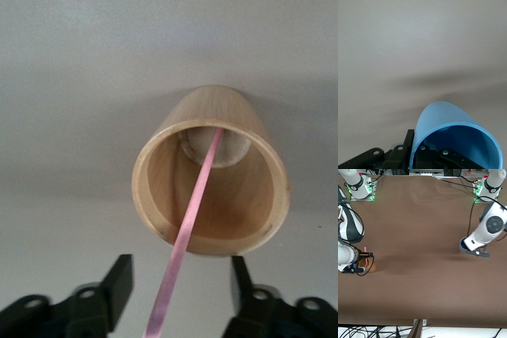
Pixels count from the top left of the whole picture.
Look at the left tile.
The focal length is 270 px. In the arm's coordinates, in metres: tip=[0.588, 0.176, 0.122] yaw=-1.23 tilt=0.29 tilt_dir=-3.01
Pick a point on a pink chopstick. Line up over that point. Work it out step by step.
Pink chopstick: pixel (184, 239)
Going straight down, the gripper lands at: (196, 180)
Gap right in the picture ≈ 0.001 m
Gap up in the picture ≈ 0.025 m (as if seen from straight overhead; perspective puts the point's pixel below the landing spot)
Picture right, in the arm's axes = (cos(yaw), sin(yaw)) = (cos(-1.23), sin(-1.23)) = (0.334, -0.942)
Picture up, in the arm's axes = (-sin(yaw), cos(yaw)) = (0.942, 0.334)
Move = gap right × picture right + gap up × picture up = 0.001 × (0.334, -0.942) + 0.025 × (0.942, 0.334) = (0.024, 0.007) m
Goal = tip + move = (0.588, 0.176) + (0.024, 0.007) = (0.612, 0.183) m
Length of the move = √(0.024² + 0.007²) = 0.025 m
Lined up already (within 0.02 m)? 0.025 ≥ 0.02, so no
